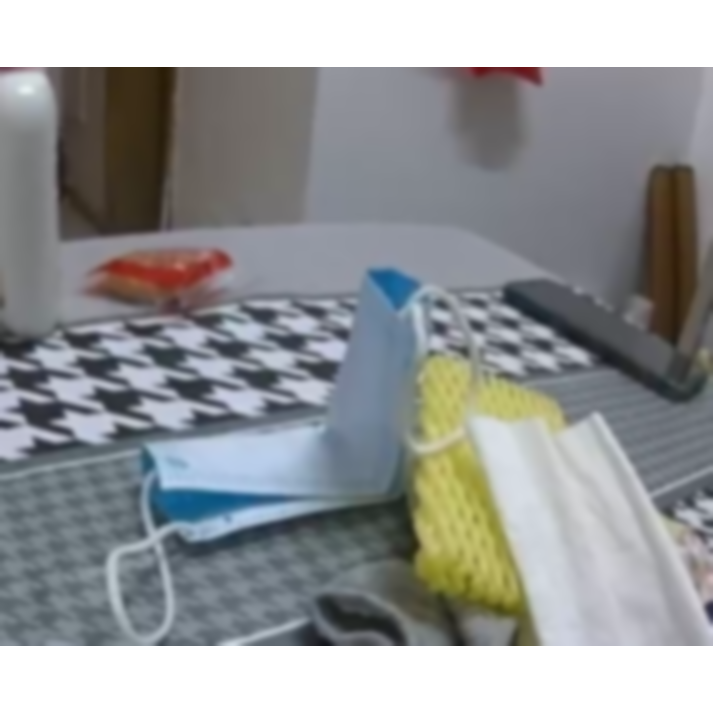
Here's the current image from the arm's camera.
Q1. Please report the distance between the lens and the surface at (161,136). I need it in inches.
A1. The camera is separated from the surface at (161,136) by 104.4 inches.

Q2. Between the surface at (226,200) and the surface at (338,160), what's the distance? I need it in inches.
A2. Straight-line distance, the surface at (226,200) to the surface at (338,160): 18.1 inches.

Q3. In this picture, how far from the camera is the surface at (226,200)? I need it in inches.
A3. The depth of the surface at (226,200) is 70.5 inches.

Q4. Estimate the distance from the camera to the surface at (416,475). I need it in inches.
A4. The photo places the surface at (416,475) at a depth of 8.1 inches.

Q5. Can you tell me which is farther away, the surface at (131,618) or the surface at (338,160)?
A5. Depth comparison of the surface at (131,618) and the surface at (338,160): the farther is the surface at (338,160).

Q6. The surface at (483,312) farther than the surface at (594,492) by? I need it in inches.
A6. The range offset of the surface at (483,312) beyond the surface at (594,492) is 11.0 inches.

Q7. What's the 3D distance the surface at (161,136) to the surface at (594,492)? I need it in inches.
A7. The surface at (161,136) and the surface at (594,492) sit about 109.3 inches from each other.

